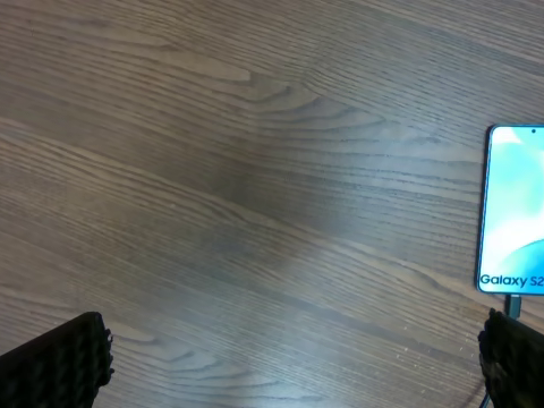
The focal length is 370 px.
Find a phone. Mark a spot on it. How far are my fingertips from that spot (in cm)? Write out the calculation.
Where the fingertips would meet: at (281, 335), depth ≈ 9.5 cm
Phone: at (529, 156), depth ≈ 33.0 cm
Ahead = object depth - fingertip depth = 33.0 - 9.5 = 23.5 cm
Right of the fingertips ≈ 22.2 cm
Down from the fingertips ≈ -7.7 cm
Straight-line distance = √(ahead² + right² + down²) = √(23.5² + 22.2² + (-7.7)²) = 33.2 cm
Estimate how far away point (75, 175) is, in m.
0.37
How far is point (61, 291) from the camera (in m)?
0.38
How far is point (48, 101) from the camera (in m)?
0.36
